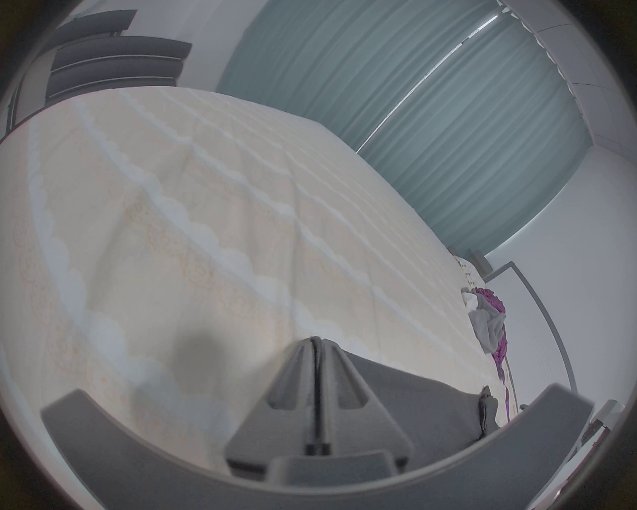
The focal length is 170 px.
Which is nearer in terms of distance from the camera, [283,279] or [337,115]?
[283,279]

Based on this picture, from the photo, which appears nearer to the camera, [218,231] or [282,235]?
[218,231]

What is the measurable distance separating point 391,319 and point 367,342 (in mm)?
54

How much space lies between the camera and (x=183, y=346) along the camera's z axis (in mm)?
61

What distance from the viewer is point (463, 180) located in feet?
3.717

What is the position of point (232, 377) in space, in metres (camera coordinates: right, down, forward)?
(-0.041, 0.058, 0.066)

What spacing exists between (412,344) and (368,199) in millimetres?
325

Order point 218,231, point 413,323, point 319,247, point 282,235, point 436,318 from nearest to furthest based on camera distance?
point 218,231 → point 282,235 → point 319,247 → point 413,323 → point 436,318

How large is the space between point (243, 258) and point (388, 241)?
10.28 inches

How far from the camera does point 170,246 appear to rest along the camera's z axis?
80 millimetres

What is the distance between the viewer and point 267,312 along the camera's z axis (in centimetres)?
9.8

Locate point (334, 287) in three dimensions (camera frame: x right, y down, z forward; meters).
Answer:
(0.014, 0.027, 0.146)

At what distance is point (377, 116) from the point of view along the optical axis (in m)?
1.093

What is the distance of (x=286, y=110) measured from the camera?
1.236 m

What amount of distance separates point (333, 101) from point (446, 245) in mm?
1732

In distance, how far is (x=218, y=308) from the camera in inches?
3.21

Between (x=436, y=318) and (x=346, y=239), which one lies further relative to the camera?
(x=436, y=318)

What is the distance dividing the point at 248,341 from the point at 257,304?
0.074ft

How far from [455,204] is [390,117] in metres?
0.949

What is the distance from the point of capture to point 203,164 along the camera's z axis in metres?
0.132

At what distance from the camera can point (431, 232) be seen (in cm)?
100.1

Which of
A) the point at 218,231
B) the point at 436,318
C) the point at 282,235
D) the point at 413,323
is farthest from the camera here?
the point at 436,318

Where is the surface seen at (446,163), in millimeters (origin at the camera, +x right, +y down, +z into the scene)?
(1067, -762, 1120)
